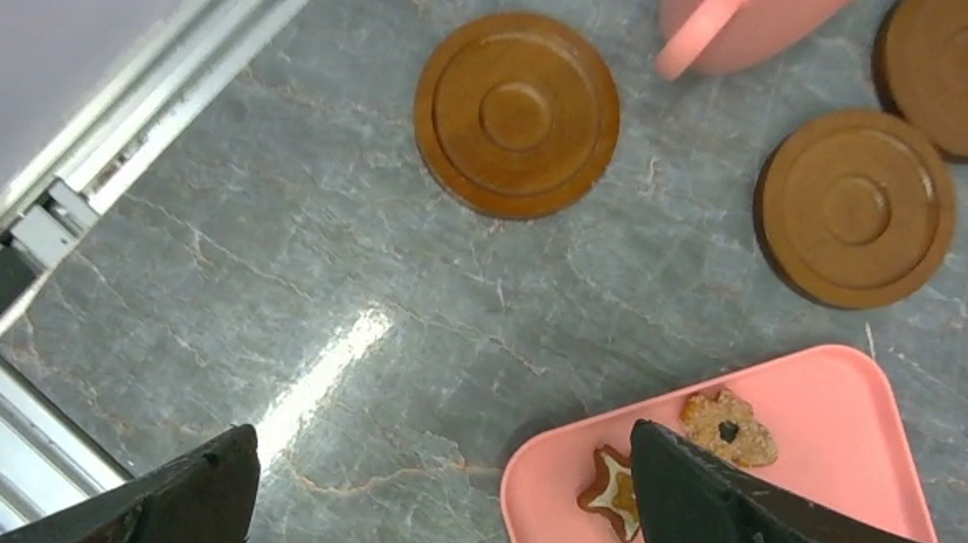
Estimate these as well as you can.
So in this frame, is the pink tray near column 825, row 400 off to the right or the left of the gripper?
right

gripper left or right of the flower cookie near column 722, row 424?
left

